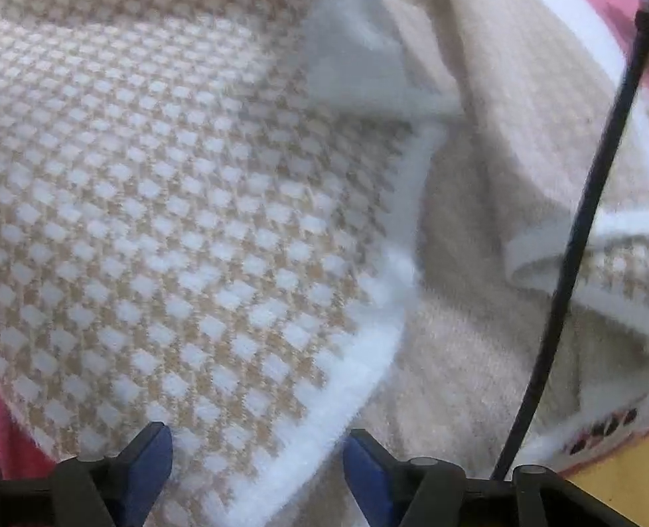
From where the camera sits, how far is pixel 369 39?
20.5 centimetres

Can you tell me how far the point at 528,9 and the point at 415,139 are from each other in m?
0.152

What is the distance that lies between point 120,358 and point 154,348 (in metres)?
0.011

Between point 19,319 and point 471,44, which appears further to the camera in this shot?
point 471,44

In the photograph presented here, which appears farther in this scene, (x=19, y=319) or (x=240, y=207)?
(x=240, y=207)

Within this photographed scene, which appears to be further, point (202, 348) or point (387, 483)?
point (202, 348)

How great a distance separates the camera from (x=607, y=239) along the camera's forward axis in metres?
0.195

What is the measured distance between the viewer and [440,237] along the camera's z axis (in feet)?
0.644

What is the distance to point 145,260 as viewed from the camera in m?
0.159

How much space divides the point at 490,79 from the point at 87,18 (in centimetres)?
19.7

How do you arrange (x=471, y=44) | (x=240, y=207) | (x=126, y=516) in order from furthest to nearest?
(x=471, y=44) → (x=240, y=207) → (x=126, y=516)

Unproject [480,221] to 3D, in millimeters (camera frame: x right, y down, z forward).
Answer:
(65, -18, 200)

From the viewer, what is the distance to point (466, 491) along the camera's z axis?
3.53 inches

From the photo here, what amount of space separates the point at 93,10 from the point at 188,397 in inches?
7.69

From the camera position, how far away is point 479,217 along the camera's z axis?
0.201m

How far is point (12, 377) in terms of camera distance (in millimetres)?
136

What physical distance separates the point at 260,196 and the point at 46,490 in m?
0.127

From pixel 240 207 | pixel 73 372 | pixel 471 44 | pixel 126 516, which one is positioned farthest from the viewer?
pixel 471 44

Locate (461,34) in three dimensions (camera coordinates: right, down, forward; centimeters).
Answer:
(7.4, -12.1, 23.7)

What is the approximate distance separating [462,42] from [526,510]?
22.6cm

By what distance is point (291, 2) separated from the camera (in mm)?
219

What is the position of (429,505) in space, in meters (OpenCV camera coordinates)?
(0.020, 0.042, 0.081)

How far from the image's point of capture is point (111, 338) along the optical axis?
14.5 centimetres
